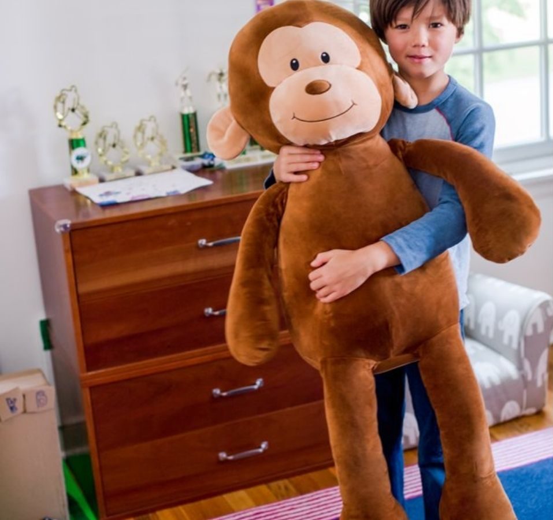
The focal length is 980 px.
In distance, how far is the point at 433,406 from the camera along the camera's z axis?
158 cm

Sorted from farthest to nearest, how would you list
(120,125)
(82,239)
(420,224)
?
1. (120,125)
2. (82,239)
3. (420,224)

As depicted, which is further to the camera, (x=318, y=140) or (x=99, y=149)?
(x=99, y=149)

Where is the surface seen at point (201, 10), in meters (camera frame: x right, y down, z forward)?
(-0.21, -0.68, 2.68)

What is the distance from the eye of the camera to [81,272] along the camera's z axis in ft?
7.36

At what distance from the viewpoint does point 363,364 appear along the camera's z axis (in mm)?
1530

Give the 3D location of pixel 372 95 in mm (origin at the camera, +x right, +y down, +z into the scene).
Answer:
(147, -253, 1504)

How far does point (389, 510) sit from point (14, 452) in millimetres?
1052

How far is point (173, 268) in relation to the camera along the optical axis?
7.61ft

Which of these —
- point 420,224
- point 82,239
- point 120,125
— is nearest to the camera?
point 420,224

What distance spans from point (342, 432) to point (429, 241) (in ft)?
1.08

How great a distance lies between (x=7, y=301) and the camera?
2.65m

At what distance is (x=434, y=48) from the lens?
1548mm

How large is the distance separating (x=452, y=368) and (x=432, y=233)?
0.22 metres

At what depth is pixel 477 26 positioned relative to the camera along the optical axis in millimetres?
3064

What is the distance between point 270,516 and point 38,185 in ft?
3.48

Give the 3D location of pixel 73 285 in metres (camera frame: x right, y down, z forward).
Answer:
(-0.46, 0.06, 2.24)

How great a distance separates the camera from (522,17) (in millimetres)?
3127

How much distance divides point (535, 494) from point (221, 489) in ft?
2.53

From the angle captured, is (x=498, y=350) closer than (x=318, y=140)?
No

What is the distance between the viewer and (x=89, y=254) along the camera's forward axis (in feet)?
7.36

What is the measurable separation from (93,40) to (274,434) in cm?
113

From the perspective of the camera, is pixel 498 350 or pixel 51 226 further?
pixel 498 350
